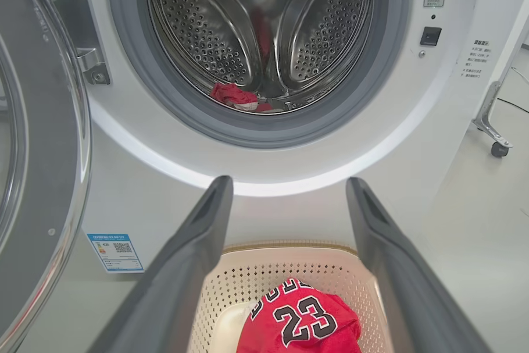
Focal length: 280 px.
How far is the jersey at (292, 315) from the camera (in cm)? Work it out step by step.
Actual size ≈ 16.8 cm
Edges: (249, 315), (356, 315)
Apparent size = 356 - 249 = 107 px
Distance from the camera = focal length * actual size / apparent size = 280 * 16.8 / 107 = 44.0 cm
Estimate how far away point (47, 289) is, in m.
0.167
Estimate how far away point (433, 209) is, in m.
0.777
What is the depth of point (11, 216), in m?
0.207
